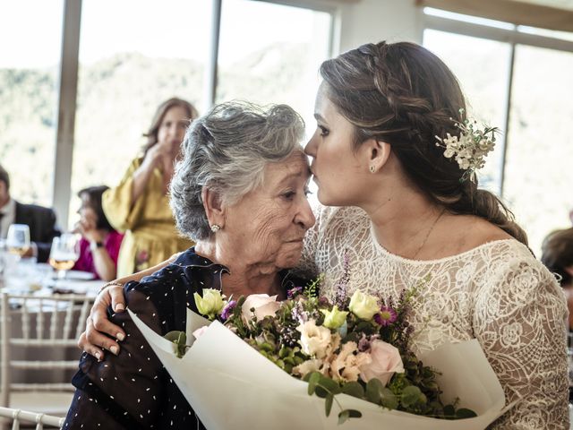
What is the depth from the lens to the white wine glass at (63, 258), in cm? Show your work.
Edges: (63, 233), (62, 278)
Physical size across the line of sight ≈ 26.5 cm
Size in pixels = √((63 − 62)² + (278 − 233)²) = 45 px
Focal length ≈ 750 px
Distance = focal length × physical size ÷ size in pixels = 750 × 26.5 ÷ 45 = 441.7 cm
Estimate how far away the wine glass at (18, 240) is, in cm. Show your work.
Edges: (20, 224), (20, 257)
Physical size across the line of sight ≈ 20.2 cm
Size in pixels = 257 − 224 = 33 px
Distance = focal length × physical size ÷ size in pixels = 750 × 20.2 ÷ 33 = 459.1 cm
